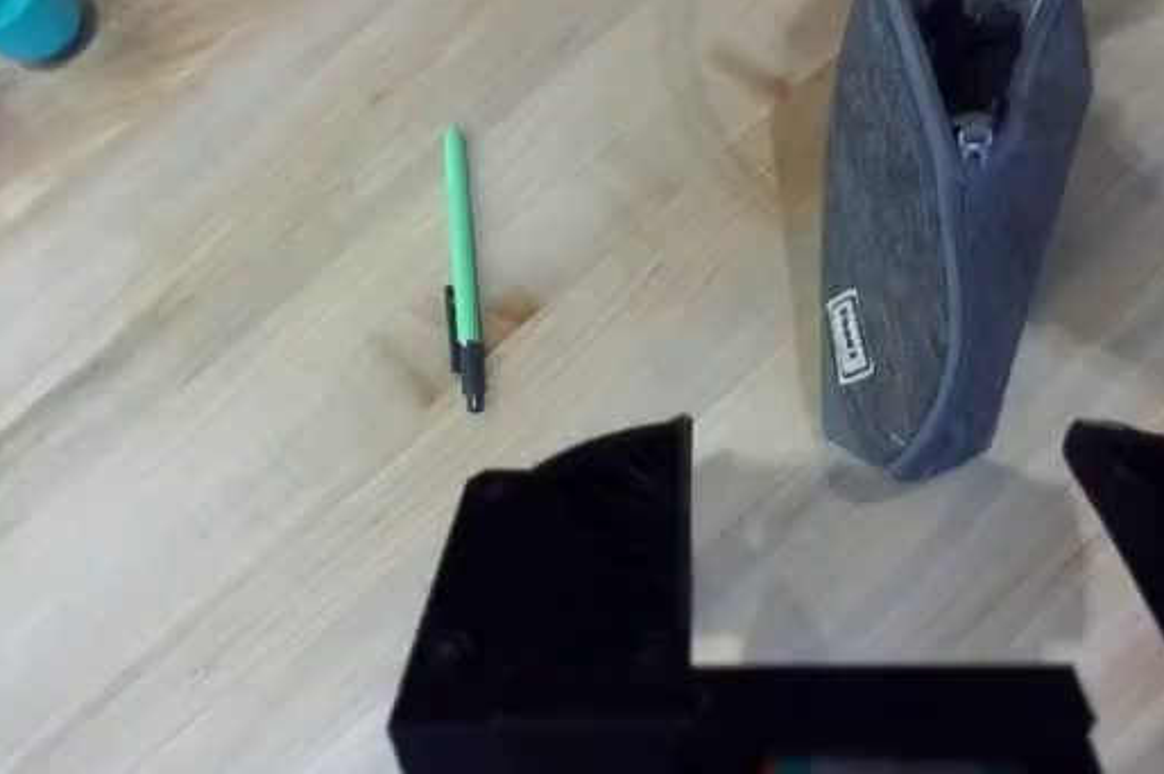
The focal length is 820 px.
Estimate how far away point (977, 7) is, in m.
0.371
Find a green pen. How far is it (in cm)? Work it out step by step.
Location: (460, 265)
Endpoints: (449, 127), (471, 409)
Span in pixels = sqrt((471 - 449)**2 + (409 - 127)**2) = 283 px
Actual span ~ 14.4 cm
Distance = focal length * actual span / span in pixels = 820 * 14.4 / 283 = 41.7 cm
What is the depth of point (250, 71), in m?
0.436
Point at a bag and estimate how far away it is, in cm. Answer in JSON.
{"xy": [947, 254], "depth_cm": 29.6}
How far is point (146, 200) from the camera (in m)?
0.426
